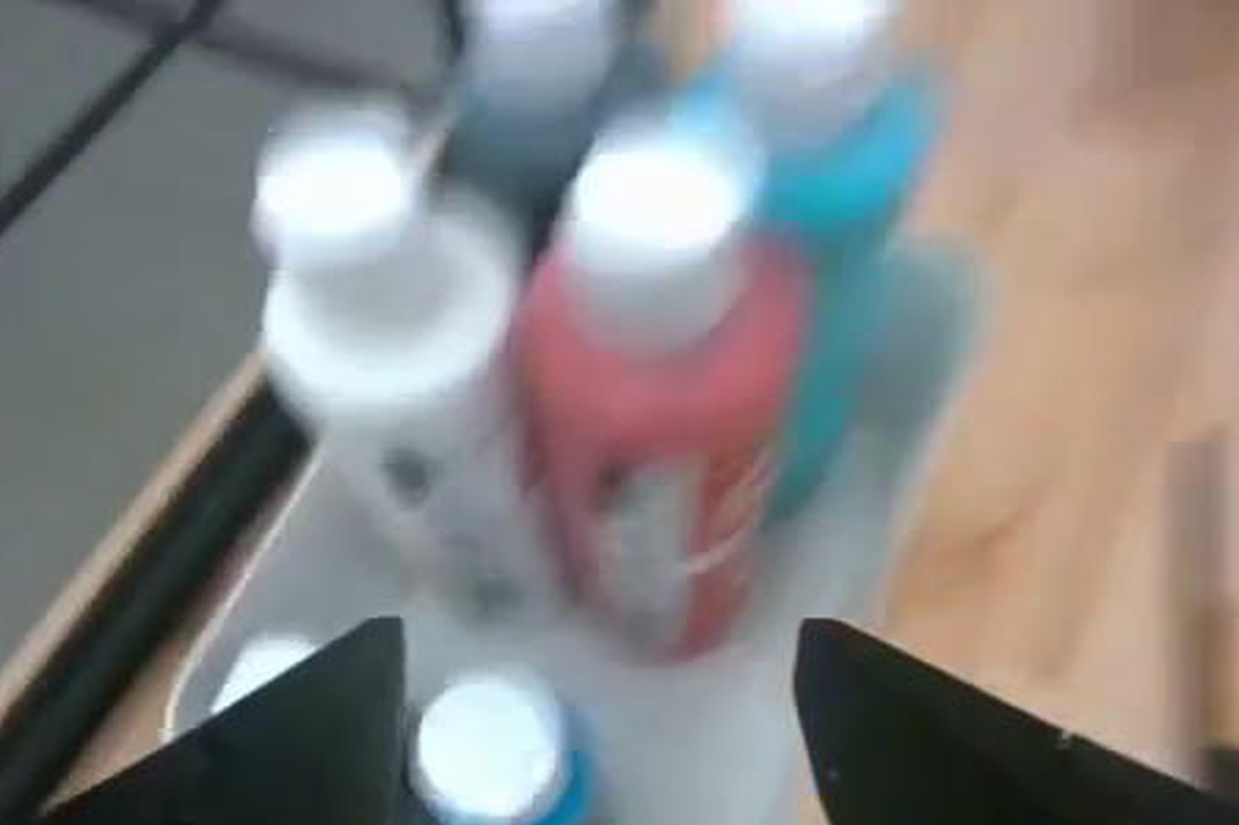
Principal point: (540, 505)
[request] xyz of the white bottle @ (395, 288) relative to the camera, in cm, axes x right, y down, z forward.
[reply] -2.4, -3.7, 15.1
